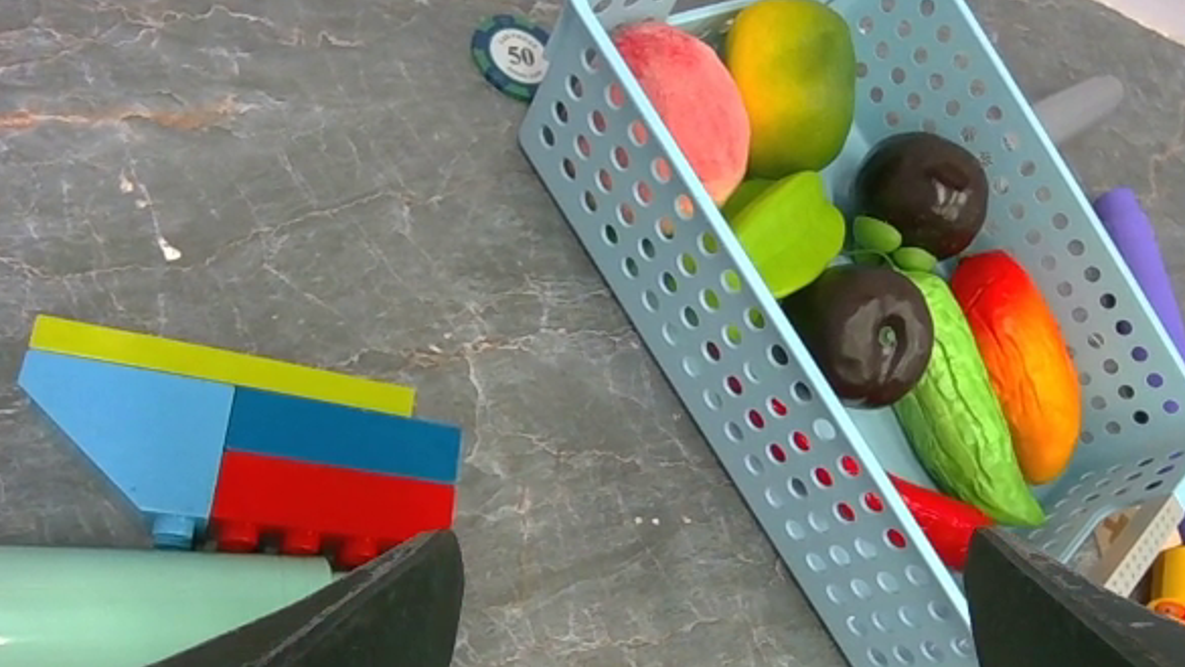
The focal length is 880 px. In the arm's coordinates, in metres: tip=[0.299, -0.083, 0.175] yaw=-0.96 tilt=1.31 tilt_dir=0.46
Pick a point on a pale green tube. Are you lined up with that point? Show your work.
Pale green tube: at (53, 609)
Spot straight below the gripper: (459, 665)
Offset right in the picture ≈ -0.106 m
Offset up in the picture ≈ 0.002 m
Picture right, in the arm's axes = (cos(yaw), sin(yaw)) = (cos(-0.96), sin(-0.96)) = (0.574, -0.819)
Picture up, in the arm's axes = (-sin(yaw), cos(yaw)) = (0.819, 0.574)
Move = offset right × picture right + offset up × picture up = -0.106 × (0.574, -0.819) + 0.002 × (0.819, 0.574) = (-0.059, 0.088) m
Target = tip + move = (0.299, -0.083) + (-0.059, 0.088) = (0.240, 0.005) m
Distance to move = √((-0.059)² + 0.088²) = 0.106 m
Lined up (within 0.02 m)? 0.106 ≥ 0.02, so no
